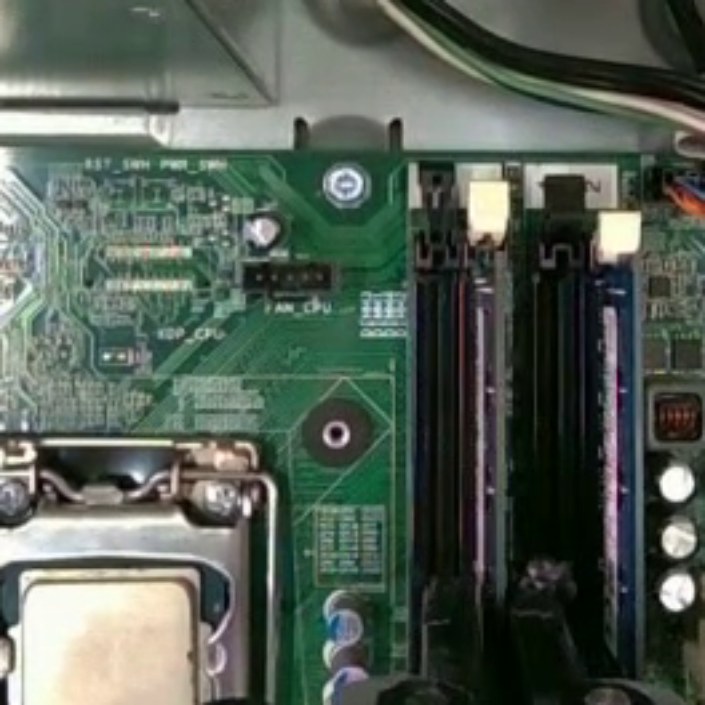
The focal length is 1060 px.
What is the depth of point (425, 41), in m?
0.18
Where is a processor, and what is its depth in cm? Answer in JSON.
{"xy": [118, 663], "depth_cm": 17.7}
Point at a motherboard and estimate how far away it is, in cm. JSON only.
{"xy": [134, 329], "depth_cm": 18.5}
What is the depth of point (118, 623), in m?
0.18
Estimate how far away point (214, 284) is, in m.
0.19
